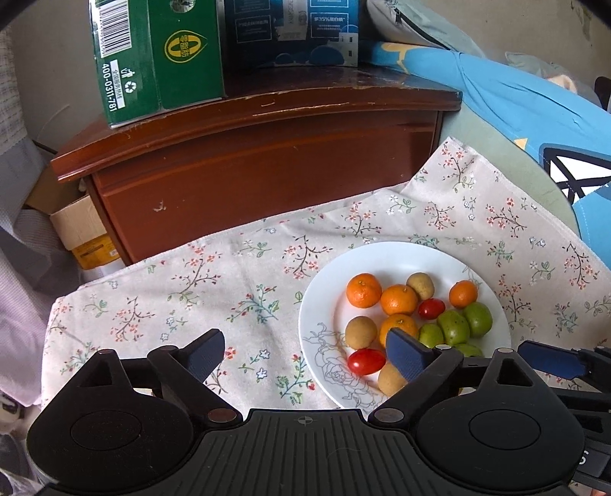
**Tell me how far into the scene the brown fruit at x=360, y=332 sits, measured from the camera. A rough figure will do.**
22 centimetres

**depth from camera for the cloth at x=199, y=289
A rough figure will do.**
28 centimetres

**Which of the white plate at x=386, y=255 and the cardboard box at x=80, y=237 is the camera farther from?**
the cardboard box

**Do you think the blue carton at x=294, y=30 or the green carton at x=152, y=57 is closer to the camera?**
the green carton

**distance from camera to the dark wooden cabinet at x=259, y=160? A rough figure will do.**
29 centimetres

**Can you tell how far pixel x=310, y=162 is from the camera? A rough figure will do.**
31 centimetres

**Pixel x=456, y=148 is less than 20 centimetres from camera, true?**
no

